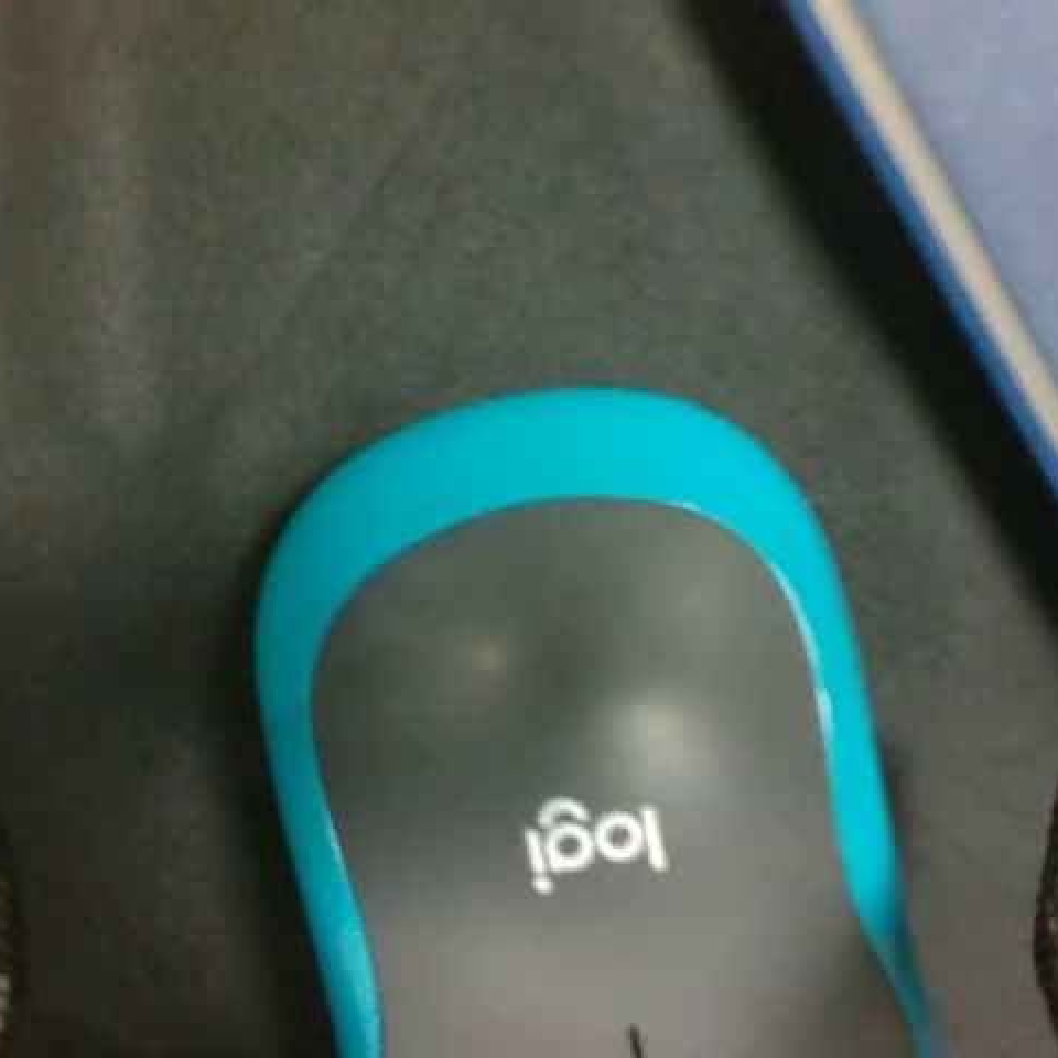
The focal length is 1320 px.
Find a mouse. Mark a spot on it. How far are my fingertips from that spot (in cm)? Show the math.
Where the fingertips would meet: at (554, 877), depth ≈ 12.0 cm
Mouse: at (563, 699), depth ≈ 11.0 cm
Forward = object depth - fingertip depth = 11.0 - 12.0 = -1.0 cm
Right of the fingertips ≈ 0.0 cm
Down from the fingertips ≈ -1.7 cm
Total distance = √(forward² + right² + down²) = √((-1.0)² + 0.0² + (-1.7)²) = 2.0 cm
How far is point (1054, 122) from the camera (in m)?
0.118
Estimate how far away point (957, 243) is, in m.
0.124
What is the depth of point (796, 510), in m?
0.120
